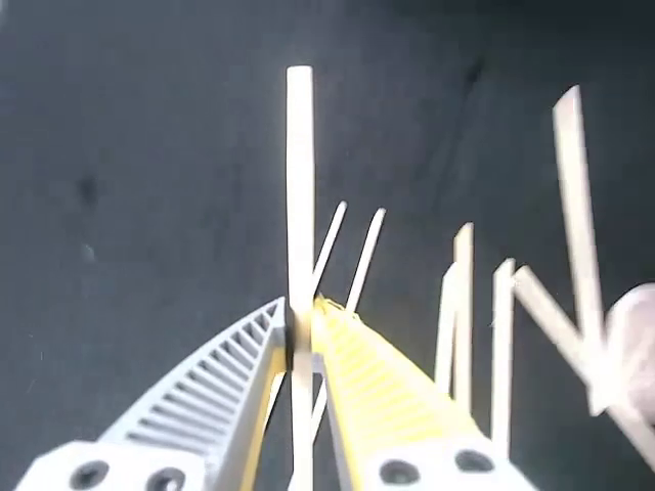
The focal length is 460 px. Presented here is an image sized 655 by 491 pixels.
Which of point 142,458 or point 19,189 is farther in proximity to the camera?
point 19,189

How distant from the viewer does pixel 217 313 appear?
13.83 inches

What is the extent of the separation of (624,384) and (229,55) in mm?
371

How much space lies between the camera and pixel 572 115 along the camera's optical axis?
328mm

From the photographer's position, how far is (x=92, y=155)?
393 millimetres

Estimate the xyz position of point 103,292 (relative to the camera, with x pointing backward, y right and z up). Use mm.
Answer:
(-370, -168, -41)

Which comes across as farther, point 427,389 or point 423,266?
point 423,266

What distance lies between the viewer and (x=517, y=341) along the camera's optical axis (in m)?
0.311

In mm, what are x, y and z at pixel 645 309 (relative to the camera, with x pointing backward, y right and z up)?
(-298, 210, -45)

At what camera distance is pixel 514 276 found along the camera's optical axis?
31.8 centimetres

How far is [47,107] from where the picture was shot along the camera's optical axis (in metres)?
0.410

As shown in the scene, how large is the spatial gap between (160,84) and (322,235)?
19.3 centimetres

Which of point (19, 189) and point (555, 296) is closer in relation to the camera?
point (555, 296)

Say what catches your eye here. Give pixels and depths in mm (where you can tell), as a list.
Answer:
- single wooden chopstick (299, 184)
- cloth (124, 153): 388 mm

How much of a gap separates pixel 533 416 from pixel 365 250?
0.503 ft

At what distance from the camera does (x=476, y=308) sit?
31.9 cm

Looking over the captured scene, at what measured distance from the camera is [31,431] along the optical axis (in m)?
0.359

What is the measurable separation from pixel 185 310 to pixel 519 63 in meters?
0.307
